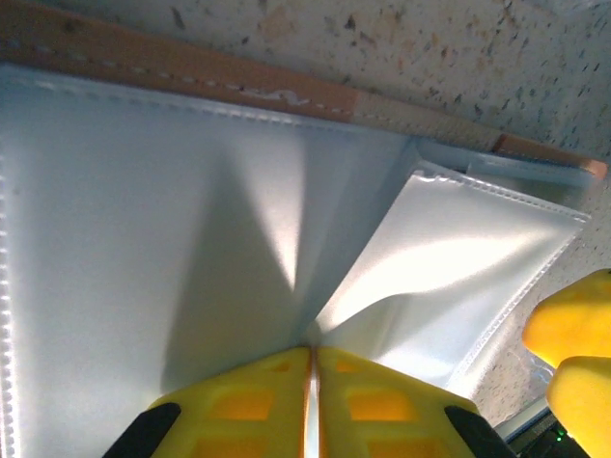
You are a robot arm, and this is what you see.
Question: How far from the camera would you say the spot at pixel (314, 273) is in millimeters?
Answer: approx. 81 mm

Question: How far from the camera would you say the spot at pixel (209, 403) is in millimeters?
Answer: approx. 64 mm

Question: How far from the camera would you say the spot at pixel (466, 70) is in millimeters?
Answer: approx. 79 mm

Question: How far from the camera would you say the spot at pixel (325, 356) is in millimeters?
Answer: approx. 81 mm

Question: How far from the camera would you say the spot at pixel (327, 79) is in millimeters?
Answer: approx. 62 mm

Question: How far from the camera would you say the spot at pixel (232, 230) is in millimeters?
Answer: approx. 65 mm

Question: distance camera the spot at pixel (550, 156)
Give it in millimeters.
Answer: approx. 117 mm

